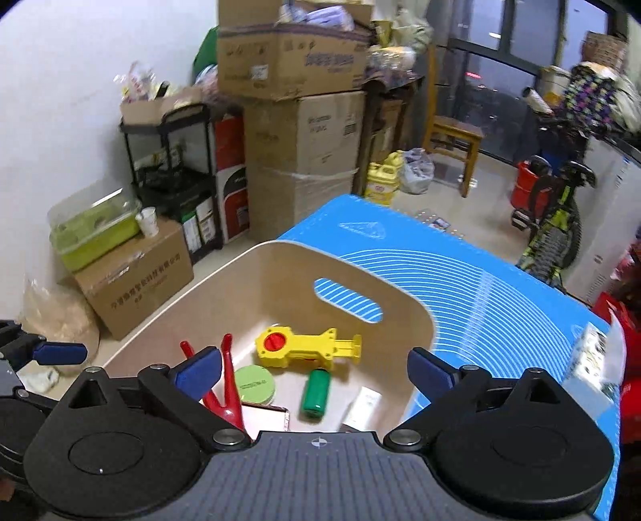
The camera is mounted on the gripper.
[request] Along the viewing direction, how far away is the surface at x=409, y=57?
[reply] Approx. 119.8cm
[request] What is the depth value of the green cylinder?
[reply] Approx. 29.0cm
[request] Could you figure out which of the surface at x=329, y=72 and the surface at x=382, y=225 is farther away?
[reply] The surface at x=329, y=72
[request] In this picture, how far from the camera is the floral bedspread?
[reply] I don't see a floral bedspread.
[request] Find a white box. Give the pixel, then the depth in centimetres.
[reply] x=363, y=407, 26.5cm
[request] Depth to the yellow toy, please.
[reply] Approx. 31.1cm
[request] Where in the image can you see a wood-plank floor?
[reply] I can't find the wood-plank floor in this picture.
